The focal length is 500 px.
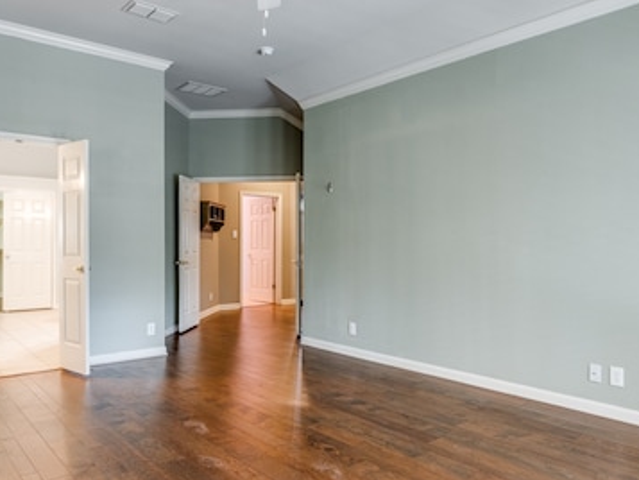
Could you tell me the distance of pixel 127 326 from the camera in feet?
16.9

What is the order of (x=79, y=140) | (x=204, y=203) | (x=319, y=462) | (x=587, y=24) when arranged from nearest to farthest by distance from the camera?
(x=319, y=462), (x=587, y=24), (x=79, y=140), (x=204, y=203)

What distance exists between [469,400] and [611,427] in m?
0.97

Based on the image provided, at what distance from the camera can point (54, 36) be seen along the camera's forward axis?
15.4ft

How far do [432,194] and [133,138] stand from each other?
3.11m

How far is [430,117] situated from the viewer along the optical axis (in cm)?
495

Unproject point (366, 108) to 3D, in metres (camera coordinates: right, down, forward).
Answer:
(0.48, -1.41, 5.57)

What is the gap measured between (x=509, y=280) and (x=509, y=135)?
47.6 inches

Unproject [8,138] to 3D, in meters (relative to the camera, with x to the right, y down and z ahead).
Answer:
(-2.90, -0.93, 4.58)

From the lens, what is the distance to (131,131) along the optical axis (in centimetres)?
526

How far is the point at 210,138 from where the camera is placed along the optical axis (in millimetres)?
7258

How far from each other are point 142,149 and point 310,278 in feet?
7.94

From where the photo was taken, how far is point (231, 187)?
9629 mm

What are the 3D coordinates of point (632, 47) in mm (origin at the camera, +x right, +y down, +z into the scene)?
(2152, -1319, 3688)

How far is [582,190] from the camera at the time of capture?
390cm

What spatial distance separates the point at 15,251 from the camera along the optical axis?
8.87 m

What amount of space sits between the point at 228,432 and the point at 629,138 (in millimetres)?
3407

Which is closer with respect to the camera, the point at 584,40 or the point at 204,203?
the point at 584,40

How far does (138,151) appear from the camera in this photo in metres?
5.30

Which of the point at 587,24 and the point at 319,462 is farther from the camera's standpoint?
the point at 587,24

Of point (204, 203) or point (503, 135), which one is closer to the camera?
point (503, 135)

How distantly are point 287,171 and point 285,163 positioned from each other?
0.11 metres

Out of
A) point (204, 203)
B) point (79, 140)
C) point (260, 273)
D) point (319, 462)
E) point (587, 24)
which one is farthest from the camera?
point (260, 273)
